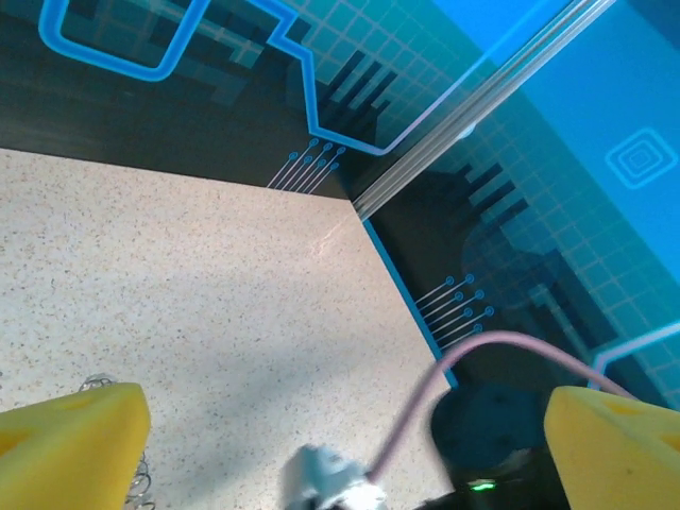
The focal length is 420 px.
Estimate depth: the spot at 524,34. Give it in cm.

70.0 cm

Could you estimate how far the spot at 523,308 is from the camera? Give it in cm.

75.9 cm

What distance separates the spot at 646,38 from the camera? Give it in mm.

633 mm

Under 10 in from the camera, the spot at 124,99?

no

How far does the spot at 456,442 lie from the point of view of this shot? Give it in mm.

217 mm

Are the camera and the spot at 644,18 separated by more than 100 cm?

no

